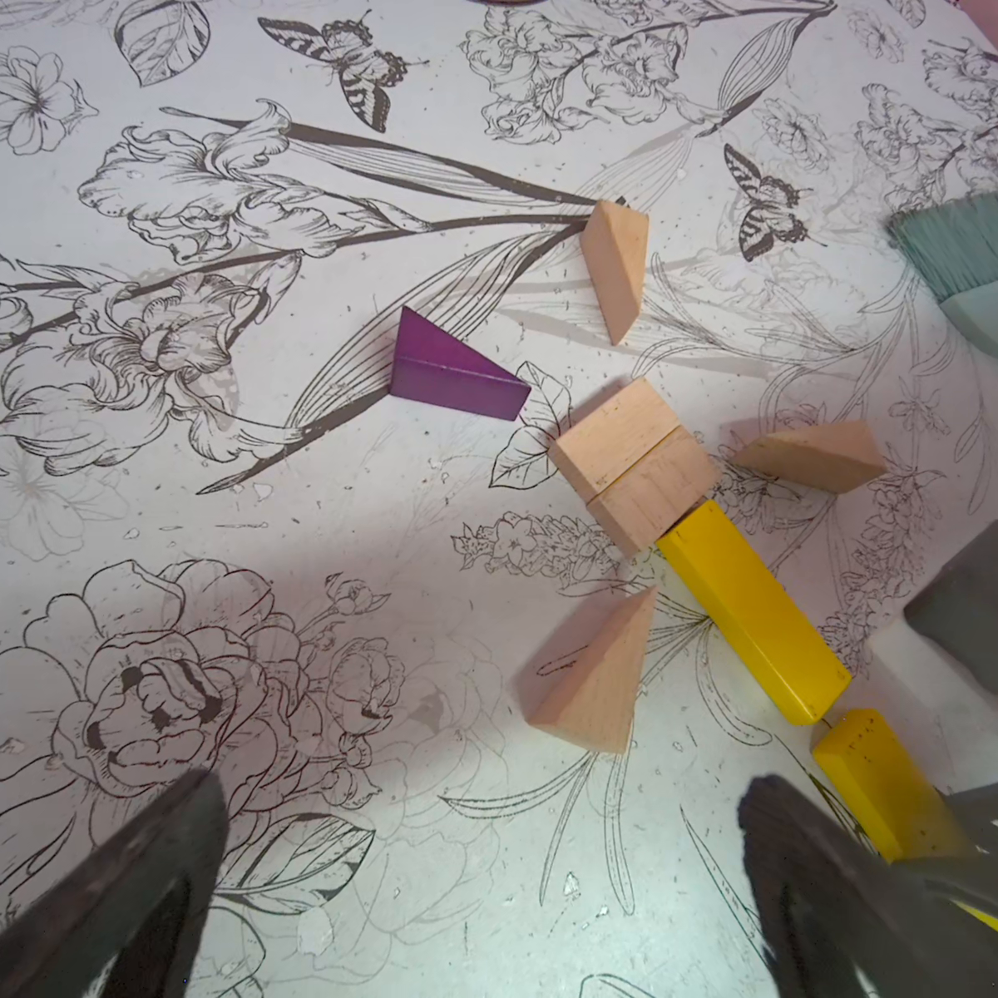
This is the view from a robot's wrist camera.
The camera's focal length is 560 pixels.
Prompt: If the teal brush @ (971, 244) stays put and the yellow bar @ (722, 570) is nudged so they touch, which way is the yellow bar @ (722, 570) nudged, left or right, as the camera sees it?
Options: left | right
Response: right

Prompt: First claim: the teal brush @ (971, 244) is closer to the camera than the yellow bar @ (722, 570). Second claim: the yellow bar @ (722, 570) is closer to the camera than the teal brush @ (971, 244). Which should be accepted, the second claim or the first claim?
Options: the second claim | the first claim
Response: the second claim

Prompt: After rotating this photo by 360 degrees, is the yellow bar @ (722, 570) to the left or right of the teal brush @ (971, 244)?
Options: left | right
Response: left

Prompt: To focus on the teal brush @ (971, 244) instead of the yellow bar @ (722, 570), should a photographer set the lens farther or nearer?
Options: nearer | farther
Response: farther

